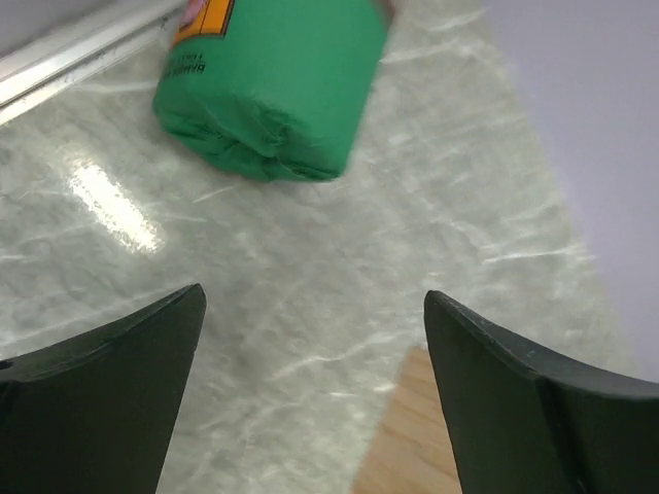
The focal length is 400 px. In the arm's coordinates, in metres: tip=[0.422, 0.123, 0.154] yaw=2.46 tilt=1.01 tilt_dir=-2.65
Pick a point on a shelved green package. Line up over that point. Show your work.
Shelved green package: at (264, 87)
Where the gripper would land: (209, 276)
Error right in the picture ≈ -0.003 m
Error up in the picture ≈ 0.091 m
Picture right, in the arm's axes = (cos(yaw), sin(yaw)) = (cos(2.46), sin(2.46)) = (-0.777, 0.630)
Picture up, in the arm's axes = (-sin(yaw), cos(yaw)) = (-0.630, -0.777)
Move = error right · picture right + error up · picture up = -0.003 · (-0.777, 0.630) + 0.091 · (-0.630, -0.777) = (-0.055, -0.073) m
Target = tip + move = (0.422, 0.123) + (-0.055, -0.073) = (0.367, 0.050) m
Distance to move = √((-0.055)² + (-0.073)²) = 0.091 m
Lined up to begin with (within 0.02 m)? 0.091 ≥ 0.02, so no
